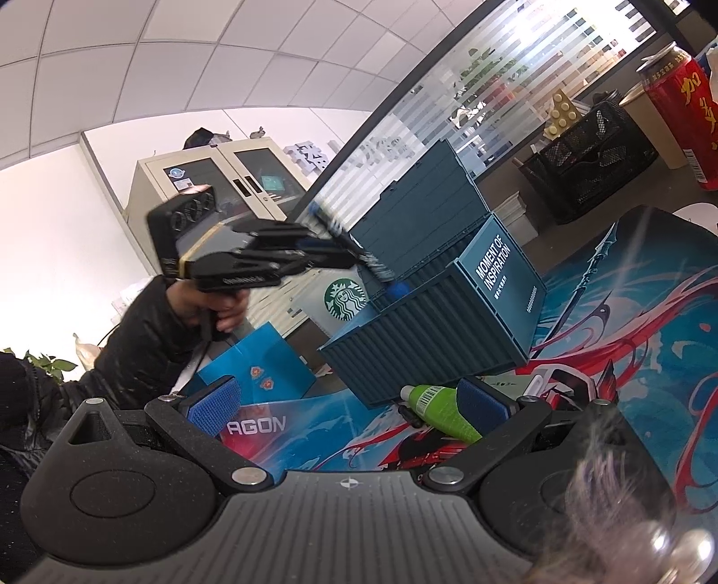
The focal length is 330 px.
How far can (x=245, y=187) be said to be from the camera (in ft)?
4.890

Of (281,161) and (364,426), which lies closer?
(364,426)

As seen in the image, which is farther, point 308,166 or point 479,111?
point 308,166

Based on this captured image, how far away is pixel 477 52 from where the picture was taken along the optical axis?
1.407 feet

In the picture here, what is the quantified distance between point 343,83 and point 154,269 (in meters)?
3.052

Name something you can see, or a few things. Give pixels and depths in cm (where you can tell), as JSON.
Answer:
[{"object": "green tube", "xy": [442, 411], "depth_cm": 23.5}, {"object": "box", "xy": [449, 324], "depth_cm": 25.0}, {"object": "printed desk mat", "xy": [628, 324], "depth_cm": 15.4}, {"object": "blue cap", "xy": [398, 290]}, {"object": "black mesh basket", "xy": [588, 153]}]

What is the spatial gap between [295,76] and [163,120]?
1379mm

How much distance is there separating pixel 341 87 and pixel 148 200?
299.8cm

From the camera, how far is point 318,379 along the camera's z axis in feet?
2.716

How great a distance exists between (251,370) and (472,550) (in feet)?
2.393

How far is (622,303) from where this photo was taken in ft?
0.571

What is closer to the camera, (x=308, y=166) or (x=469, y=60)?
(x=469, y=60)

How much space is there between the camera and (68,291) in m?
1.157

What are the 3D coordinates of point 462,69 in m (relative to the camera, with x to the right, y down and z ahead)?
(0.204, -0.398, 0.459)

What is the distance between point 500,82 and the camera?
1.433ft

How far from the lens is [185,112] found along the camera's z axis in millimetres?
2119

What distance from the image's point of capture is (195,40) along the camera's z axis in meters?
1.552

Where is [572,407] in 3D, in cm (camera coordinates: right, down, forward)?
(12.5, 6.1, 14.7)
